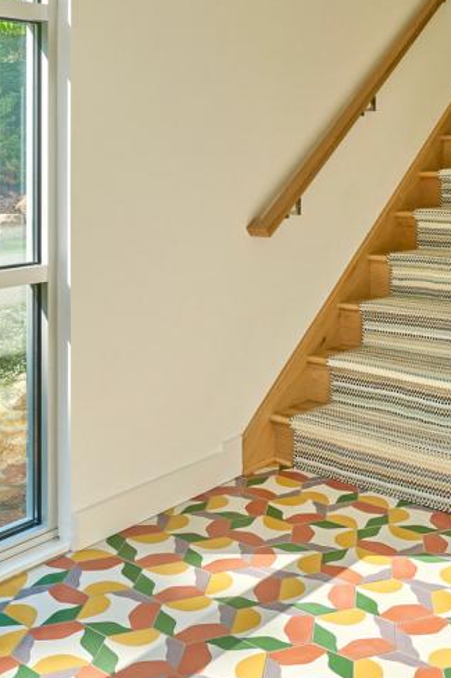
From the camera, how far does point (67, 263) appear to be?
9.77 ft

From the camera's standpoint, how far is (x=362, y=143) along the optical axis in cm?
426

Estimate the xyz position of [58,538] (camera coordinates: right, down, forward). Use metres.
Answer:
(-0.53, 0.61, 3.16)

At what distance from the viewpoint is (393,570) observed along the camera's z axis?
3.08 meters

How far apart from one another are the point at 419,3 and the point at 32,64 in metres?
2.41

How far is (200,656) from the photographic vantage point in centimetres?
259

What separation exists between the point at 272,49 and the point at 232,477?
66.1 inches

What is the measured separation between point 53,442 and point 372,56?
7.59ft

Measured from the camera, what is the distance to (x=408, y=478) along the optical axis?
3627mm

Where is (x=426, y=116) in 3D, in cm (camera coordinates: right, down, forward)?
(104, -115, 471)

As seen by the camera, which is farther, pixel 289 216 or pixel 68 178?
pixel 289 216

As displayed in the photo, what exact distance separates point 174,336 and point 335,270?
3.66ft

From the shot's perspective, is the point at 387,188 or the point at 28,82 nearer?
the point at 28,82

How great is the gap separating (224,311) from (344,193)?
971 mm

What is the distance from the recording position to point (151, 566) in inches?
121

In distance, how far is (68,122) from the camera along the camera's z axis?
288 centimetres

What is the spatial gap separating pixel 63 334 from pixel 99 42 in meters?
0.94

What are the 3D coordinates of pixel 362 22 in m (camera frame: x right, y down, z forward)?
(0.63, -1.44, 4.10)

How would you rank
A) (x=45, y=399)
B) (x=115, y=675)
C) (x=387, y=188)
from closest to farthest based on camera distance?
(x=115, y=675)
(x=45, y=399)
(x=387, y=188)

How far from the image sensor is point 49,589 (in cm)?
292

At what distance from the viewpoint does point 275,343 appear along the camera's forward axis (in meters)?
3.95

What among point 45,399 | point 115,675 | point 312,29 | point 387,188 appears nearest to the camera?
point 115,675
